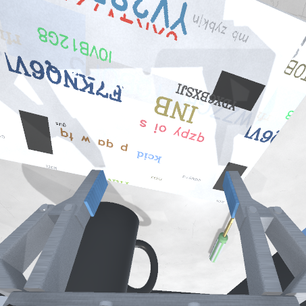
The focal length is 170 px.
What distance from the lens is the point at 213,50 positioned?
9.4 centimetres

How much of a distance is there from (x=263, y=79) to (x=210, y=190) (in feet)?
0.339

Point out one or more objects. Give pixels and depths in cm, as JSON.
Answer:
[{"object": "screwdriver", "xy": [220, 243], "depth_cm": 23.6}, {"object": "box", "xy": [134, 82], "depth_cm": 11.1}, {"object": "mug", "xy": [110, 252], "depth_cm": 17.8}]

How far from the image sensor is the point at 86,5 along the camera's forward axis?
0.093m

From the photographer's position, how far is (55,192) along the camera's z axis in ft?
0.725

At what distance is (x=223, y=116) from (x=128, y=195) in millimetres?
147

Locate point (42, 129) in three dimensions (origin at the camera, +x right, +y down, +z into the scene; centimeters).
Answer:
(-8.0, -1.7, 13.9)

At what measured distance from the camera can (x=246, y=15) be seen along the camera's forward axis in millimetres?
84

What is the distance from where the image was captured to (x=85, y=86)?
116mm

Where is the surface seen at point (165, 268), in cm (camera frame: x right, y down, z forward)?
(2.8, 22.6, 32.7)

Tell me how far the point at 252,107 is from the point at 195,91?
0.042 meters

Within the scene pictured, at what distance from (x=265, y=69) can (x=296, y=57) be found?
0.018 meters

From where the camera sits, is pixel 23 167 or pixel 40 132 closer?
pixel 40 132

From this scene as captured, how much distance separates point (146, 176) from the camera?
0.156m

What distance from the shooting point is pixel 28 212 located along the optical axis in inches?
9.85

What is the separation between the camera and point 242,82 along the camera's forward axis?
101 mm
